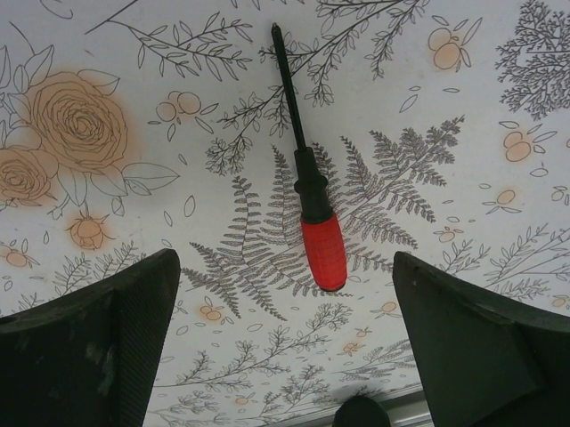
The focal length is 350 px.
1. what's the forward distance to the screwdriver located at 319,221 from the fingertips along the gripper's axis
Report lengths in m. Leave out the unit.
0.017
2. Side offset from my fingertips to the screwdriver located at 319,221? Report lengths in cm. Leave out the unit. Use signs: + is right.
+1.6
